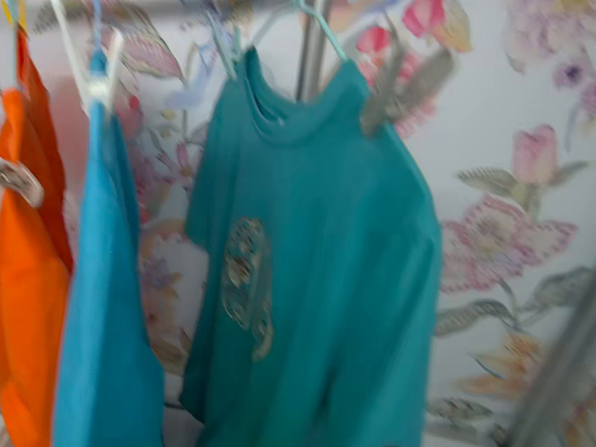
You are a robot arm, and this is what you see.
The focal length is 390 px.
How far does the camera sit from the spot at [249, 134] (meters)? about 0.41 meters
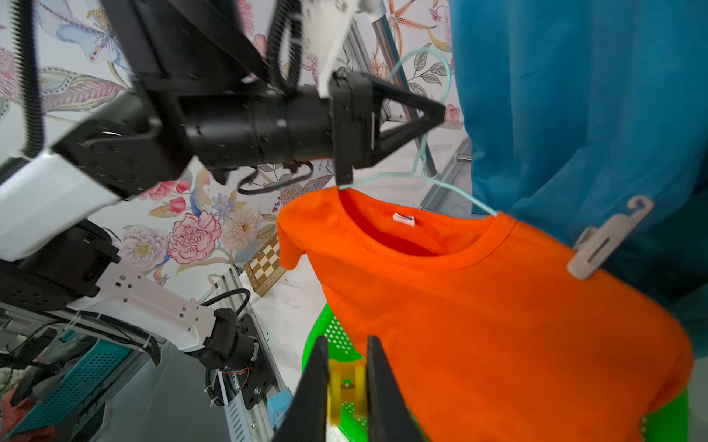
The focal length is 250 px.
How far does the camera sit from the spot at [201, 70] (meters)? about 0.15 meters
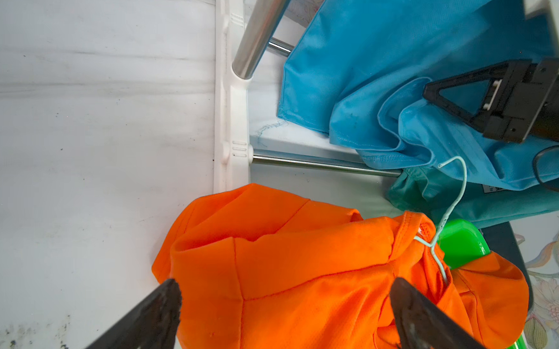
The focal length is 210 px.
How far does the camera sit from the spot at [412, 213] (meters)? about 0.19 meters
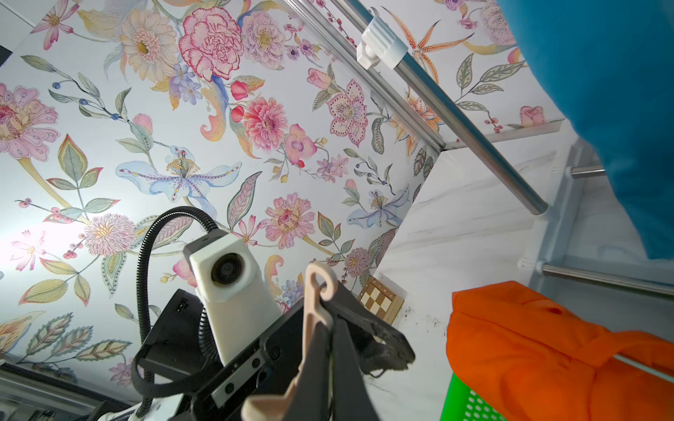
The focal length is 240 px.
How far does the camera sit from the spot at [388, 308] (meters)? about 0.53 meters
